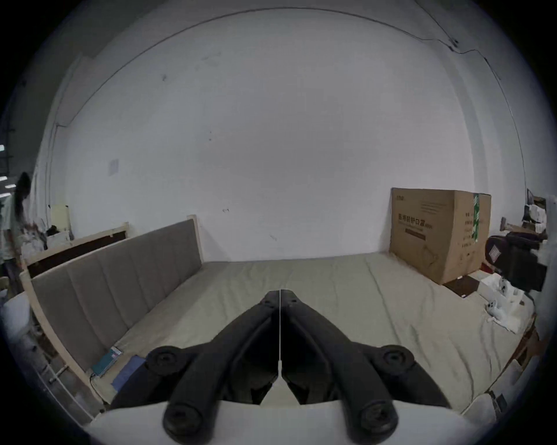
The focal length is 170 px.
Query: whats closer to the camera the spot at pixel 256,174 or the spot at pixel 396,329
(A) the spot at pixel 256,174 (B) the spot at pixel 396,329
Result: B
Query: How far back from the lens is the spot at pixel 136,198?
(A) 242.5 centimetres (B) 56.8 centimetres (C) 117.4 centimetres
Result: C
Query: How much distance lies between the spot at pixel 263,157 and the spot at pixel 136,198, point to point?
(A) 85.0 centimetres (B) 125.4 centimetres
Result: B
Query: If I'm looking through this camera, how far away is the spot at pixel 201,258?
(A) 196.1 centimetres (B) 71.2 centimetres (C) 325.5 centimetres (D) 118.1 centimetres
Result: D
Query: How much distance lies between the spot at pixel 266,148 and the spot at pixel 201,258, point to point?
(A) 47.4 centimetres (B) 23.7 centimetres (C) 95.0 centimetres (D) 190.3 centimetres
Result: C
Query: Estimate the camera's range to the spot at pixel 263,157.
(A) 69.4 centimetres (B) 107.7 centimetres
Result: B
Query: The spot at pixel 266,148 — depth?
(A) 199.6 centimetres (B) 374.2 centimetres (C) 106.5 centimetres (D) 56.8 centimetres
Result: C
